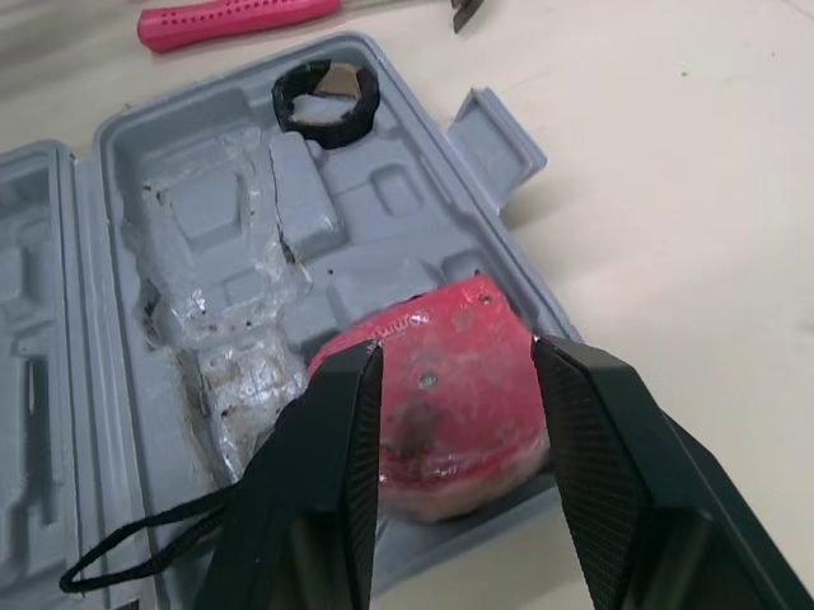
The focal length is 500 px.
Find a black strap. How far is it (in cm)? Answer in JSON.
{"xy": [213, 502], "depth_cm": 12.1}
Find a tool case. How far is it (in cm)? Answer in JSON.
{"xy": [182, 266], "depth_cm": 18.7}
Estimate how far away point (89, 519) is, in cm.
13.0
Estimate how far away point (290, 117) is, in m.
0.20
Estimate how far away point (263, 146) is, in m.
0.22
